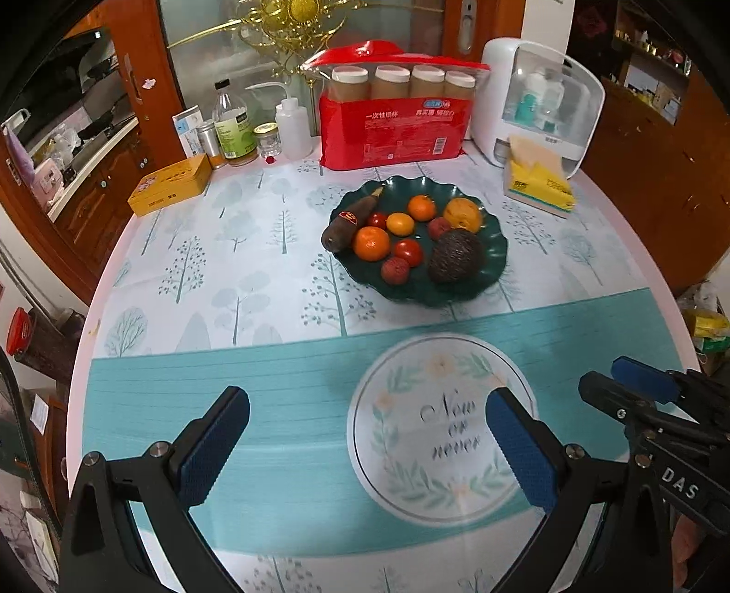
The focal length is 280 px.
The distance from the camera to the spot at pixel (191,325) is 30.9 cm.
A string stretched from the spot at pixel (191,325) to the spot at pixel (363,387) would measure 22.7 cm.
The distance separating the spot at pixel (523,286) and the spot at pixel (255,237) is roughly 38.5 cm.
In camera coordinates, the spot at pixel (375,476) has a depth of 22.3 cm.
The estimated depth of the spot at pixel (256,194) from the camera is 45.1 cm.
